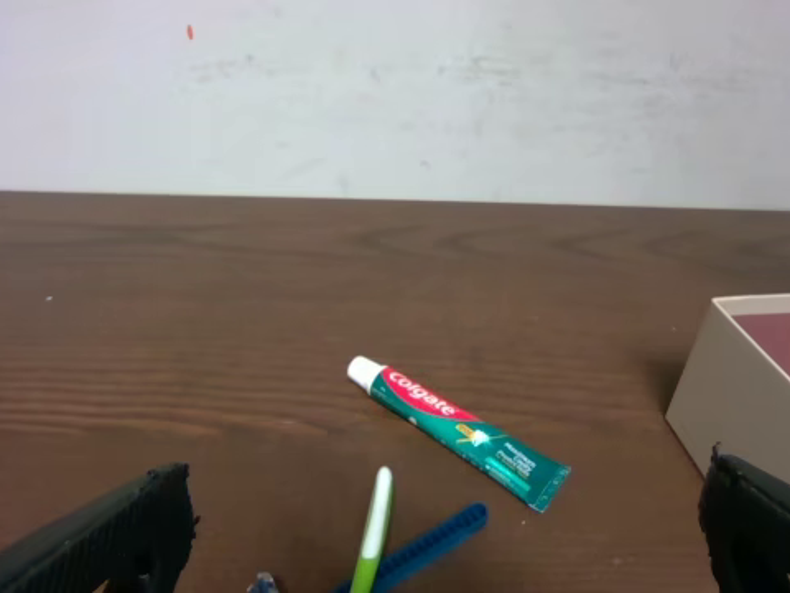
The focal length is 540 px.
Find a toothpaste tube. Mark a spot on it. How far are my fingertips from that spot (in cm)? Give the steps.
Where the fingertips would meet: pixel (431, 487), depth ≈ 9.5 cm
Toothpaste tube: pixel (504, 458), depth ≈ 28.9 cm
Ahead = object depth - fingertip depth = 28.9 - 9.5 = 19.4 cm
Right of the fingertips ≈ 3.8 cm
Down from the fingertips ≈ 5.3 cm
Straight-line distance = √(ahead² + right² + down²) = √(19.4² + 3.8² + 5.3²) = 20.5 cm
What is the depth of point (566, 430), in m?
0.325
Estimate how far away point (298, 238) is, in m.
0.519
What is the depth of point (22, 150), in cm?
55.5
